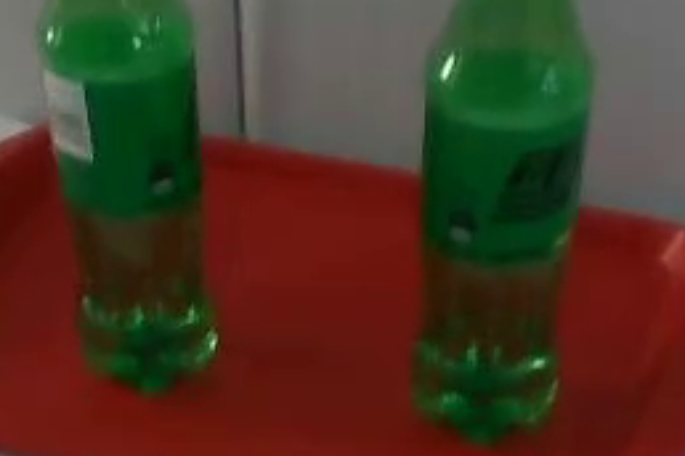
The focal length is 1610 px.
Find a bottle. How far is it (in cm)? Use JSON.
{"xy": [115, 22], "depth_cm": 59.7}
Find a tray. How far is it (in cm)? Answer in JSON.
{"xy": [298, 433], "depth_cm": 68.7}
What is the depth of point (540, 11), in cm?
57.0
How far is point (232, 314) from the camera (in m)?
0.753
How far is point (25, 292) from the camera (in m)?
0.765
